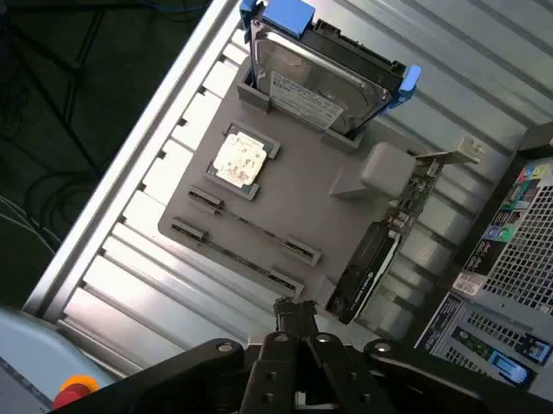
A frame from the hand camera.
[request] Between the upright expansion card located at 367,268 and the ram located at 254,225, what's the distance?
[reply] 0.120 m.
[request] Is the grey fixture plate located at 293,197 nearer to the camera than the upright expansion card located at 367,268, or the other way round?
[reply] The upright expansion card.
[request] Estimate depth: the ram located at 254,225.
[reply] 0.347 m.
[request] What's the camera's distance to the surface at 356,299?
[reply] 0.283 m.
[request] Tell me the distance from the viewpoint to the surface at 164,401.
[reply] 0.082 m.
